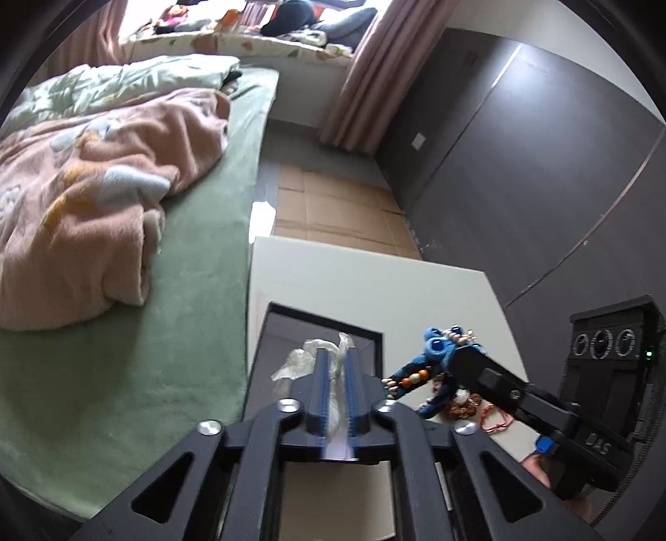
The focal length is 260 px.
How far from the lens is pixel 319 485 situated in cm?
17.5

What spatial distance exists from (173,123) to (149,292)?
0.900 feet

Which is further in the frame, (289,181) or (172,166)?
(289,181)

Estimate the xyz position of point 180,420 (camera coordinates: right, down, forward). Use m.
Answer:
(-0.130, 0.110, 0.167)

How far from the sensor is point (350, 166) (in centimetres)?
147.8

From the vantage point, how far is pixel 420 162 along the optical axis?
1198mm

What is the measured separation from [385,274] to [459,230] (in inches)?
30.52

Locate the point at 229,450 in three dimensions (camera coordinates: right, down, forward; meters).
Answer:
(-0.031, 0.048, 0.060)

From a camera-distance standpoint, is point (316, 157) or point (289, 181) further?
point (316, 157)

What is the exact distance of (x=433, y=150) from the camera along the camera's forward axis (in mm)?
1100

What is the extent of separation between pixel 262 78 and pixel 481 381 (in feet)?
4.20

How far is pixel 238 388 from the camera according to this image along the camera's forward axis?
20.6 centimetres

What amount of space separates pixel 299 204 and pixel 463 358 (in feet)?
3.56

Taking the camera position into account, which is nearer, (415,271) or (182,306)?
(182,306)

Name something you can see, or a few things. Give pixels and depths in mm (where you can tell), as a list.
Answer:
- crumpled white sheer pouch [306,356]
- pink blanket [83,200]
- open black jewelry box [319,323]: 213 mm

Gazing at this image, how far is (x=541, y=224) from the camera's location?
23.43 inches

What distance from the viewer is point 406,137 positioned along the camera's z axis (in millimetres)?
1320

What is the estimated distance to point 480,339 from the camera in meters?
0.35
